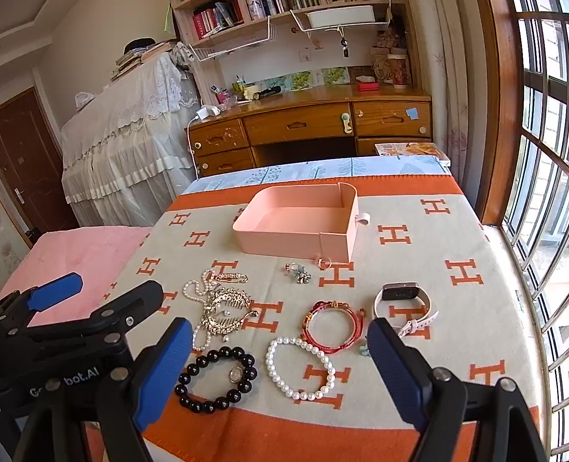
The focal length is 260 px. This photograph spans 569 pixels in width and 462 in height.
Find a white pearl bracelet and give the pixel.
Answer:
(299, 368)

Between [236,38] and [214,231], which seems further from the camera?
[236,38]

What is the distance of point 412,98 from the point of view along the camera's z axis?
840 millimetres

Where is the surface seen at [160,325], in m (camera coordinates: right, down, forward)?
(-0.178, 0.132, 0.323)

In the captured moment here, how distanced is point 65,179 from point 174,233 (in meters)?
2.116

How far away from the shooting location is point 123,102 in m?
1.267

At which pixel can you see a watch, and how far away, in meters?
[404, 305], 0.266 meters

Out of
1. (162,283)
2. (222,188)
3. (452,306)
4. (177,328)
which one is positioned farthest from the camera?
(222,188)

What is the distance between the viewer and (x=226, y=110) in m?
1.268

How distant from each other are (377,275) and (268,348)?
6.36 inches

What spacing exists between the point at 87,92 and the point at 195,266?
2.248 meters

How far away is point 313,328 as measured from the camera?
0.273 meters

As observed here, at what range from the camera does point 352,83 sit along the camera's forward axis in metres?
1.308

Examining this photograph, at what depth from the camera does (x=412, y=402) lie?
0.062 m

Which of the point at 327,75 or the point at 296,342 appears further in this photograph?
the point at 327,75

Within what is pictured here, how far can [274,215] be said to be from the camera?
18.32 inches

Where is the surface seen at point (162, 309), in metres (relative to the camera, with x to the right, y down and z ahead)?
(-0.185, 0.116, 0.348)

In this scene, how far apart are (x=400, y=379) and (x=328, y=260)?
10.83 inches

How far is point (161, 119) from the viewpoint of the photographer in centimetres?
123.6
